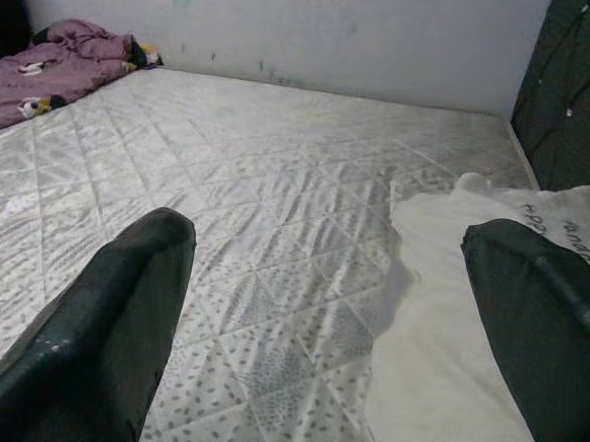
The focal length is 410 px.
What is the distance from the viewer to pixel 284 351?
531 millimetres

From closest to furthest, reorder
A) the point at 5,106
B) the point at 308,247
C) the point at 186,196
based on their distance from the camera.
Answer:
the point at 308,247, the point at 186,196, the point at 5,106

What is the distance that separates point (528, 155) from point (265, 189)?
0.674m

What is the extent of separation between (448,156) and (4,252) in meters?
0.947

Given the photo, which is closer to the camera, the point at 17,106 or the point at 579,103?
the point at 579,103

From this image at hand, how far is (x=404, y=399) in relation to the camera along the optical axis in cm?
36.3

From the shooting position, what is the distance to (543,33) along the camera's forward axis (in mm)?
1090

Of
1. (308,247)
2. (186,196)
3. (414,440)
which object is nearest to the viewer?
(414,440)

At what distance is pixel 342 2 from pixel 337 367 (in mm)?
1145

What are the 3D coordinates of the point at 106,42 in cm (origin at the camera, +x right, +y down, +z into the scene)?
(-69.4, -65.8, 150.2)

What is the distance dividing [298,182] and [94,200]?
15.86 inches

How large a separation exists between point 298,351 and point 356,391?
88 mm

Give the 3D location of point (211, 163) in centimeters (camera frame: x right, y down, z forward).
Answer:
(-18.9, -13.0, 93.6)

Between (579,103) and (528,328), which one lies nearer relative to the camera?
(528,328)

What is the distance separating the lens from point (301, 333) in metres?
0.558

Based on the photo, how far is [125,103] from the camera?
4.019ft

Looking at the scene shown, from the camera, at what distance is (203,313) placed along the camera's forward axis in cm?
57.3

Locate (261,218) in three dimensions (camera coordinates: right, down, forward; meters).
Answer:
(-0.062, -0.005, 0.769)

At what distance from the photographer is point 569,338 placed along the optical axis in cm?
6.6

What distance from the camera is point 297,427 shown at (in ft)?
1.482

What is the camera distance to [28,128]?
106.1 centimetres

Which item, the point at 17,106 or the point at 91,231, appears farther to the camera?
the point at 17,106

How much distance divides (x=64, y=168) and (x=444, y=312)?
32.65 inches
